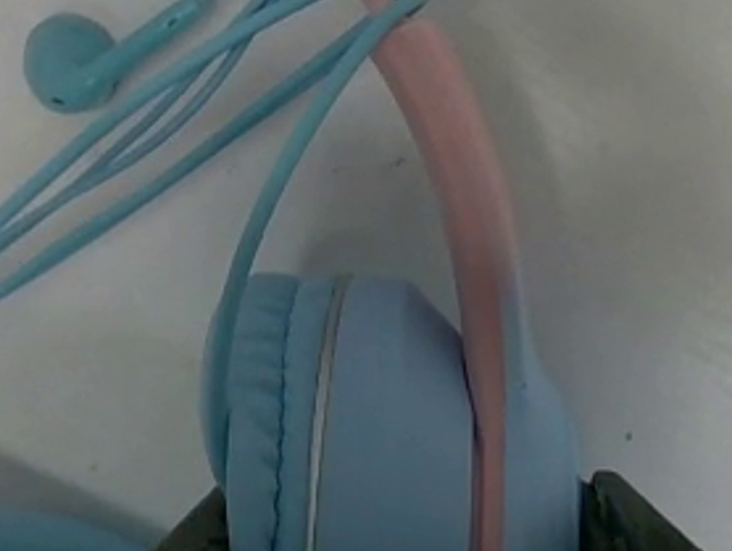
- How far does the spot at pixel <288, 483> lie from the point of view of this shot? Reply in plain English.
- That's 11.8 centimetres.
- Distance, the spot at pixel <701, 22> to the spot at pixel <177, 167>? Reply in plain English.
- Approximately 9.5 centimetres.
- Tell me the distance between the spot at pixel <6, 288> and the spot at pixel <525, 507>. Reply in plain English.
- My estimate is 12.5 centimetres.
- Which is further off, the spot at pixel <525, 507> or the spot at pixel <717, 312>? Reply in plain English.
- The spot at pixel <717, 312> is more distant.
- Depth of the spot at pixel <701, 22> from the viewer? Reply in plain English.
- I'd say 16.7 centimetres.
